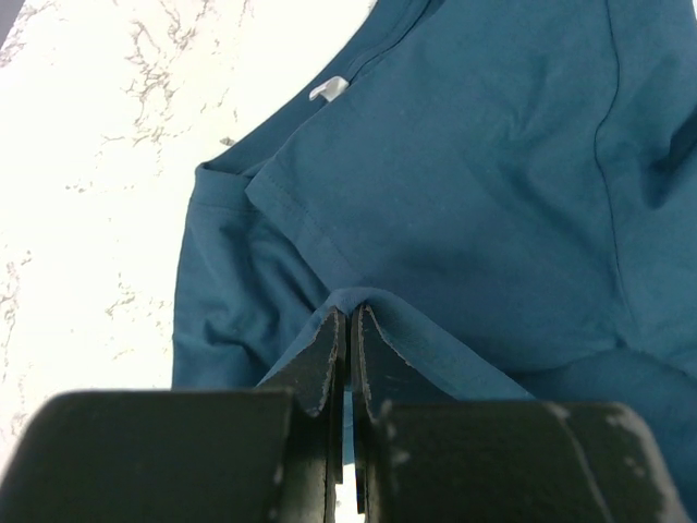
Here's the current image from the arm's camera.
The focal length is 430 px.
Input: What's the camera depth reading for point 465,178 (centimetres)?
Output: ~21.7 centimetres
Input: What distance separates point 39,84 from point 637,402 (centimetres)?
Output: ~39.6 centimetres
Input: In this picture, how far from the camera is point 92,52 (centimetres)?
Output: ~27.0 centimetres
Input: Please report the distance between the lens and point 39,84. In centimetres, please.
Output: ~27.6 centimetres
Input: How far is point 637,402 from where the picture was taken (centimetres)?
Output: ~20.4 centimetres
Input: Along the viewing direction, how far away is point 288,321 (centimetres)?
Output: ~23.2 centimetres
Input: Please tell me the depth of point 609,121 as seen from the camera. In centimetres, please.
Output: ~20.3 centimetres
Input: Kindly provide the distance between point 159,264 and point 609,121. In centimetres, please.
Output: ~26.1 centimetres
